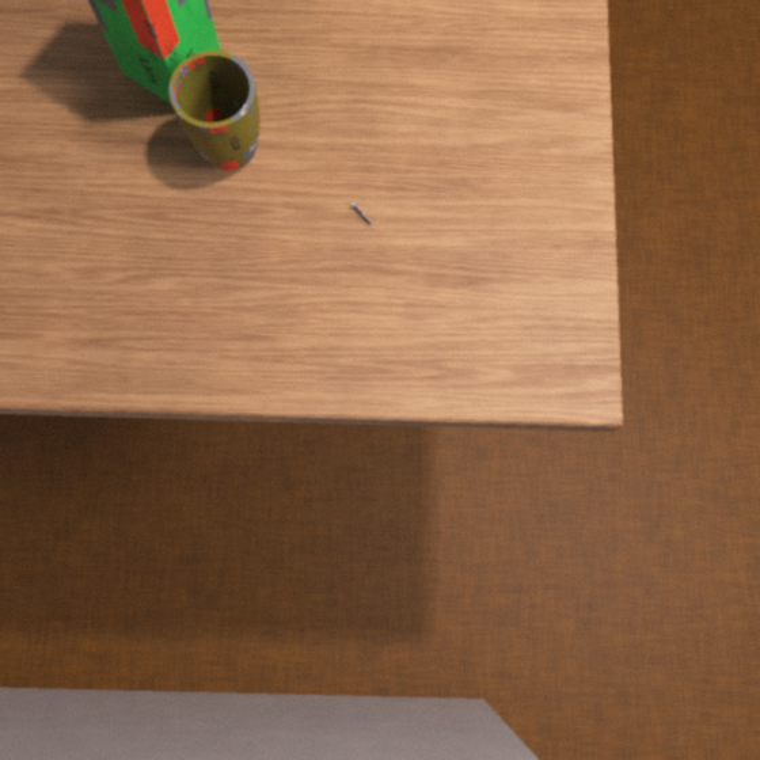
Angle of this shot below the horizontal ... 78 degrees
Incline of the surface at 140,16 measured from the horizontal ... 90 degrees
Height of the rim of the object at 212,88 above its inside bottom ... 9 cm
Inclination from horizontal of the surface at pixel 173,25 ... 90 degrees
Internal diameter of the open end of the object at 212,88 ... 6 cm
